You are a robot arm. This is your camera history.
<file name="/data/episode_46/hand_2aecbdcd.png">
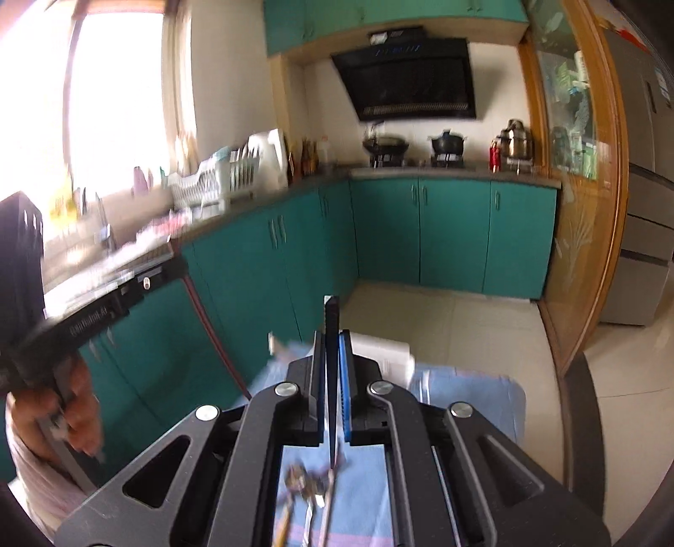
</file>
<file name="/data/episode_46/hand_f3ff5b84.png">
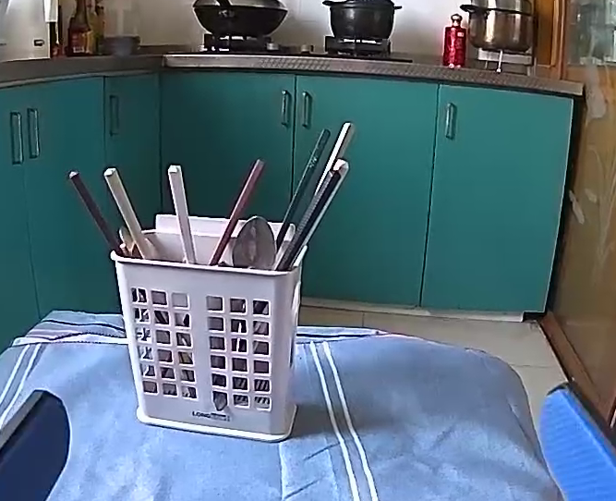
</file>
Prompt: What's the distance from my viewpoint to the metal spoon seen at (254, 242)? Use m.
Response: Approx. 0.45 m.

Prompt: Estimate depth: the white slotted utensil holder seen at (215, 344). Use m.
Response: Approx. 0.44 m.

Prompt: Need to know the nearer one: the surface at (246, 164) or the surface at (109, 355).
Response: The surface at (109, 355).

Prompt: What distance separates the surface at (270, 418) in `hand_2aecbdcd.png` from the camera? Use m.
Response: Approx. 0.06 m.

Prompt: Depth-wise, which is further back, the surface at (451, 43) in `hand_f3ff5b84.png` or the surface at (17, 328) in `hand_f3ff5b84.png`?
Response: The surface at (451, 43) in `hand_f3ff5b84.png`.

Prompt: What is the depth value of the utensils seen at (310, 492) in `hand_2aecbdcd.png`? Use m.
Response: Approx. 0.28 m.

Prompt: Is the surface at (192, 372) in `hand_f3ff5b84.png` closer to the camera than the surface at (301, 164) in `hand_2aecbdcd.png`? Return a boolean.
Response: True

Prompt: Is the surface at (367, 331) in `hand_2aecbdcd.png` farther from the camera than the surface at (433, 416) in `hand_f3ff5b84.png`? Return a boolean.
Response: True

